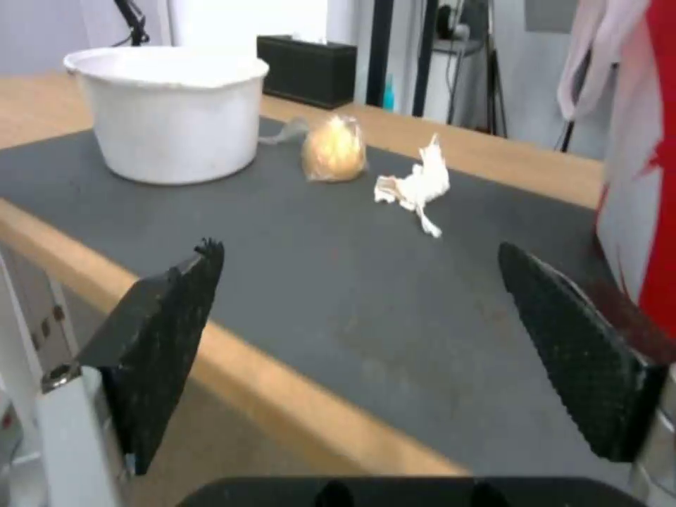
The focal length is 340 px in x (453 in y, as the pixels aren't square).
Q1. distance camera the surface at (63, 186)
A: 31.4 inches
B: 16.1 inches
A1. B: 16.1 inches

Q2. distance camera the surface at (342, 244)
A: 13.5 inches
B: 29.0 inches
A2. A: 13.5 inches

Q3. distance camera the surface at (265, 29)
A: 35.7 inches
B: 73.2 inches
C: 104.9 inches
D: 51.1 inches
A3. A: 35.7 inches

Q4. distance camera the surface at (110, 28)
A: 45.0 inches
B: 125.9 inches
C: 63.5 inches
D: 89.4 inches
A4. A: 45.0 inches

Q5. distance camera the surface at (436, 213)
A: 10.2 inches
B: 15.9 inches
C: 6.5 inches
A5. B: 15.9 inches

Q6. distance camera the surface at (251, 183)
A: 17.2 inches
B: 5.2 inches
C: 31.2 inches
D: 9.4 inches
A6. A: 17.2 inches

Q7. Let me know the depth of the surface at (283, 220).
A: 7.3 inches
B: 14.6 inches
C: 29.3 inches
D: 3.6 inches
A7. B: 14.6 inches

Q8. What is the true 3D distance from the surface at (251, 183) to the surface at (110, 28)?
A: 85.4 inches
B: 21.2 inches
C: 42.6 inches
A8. C: 42.6 inches

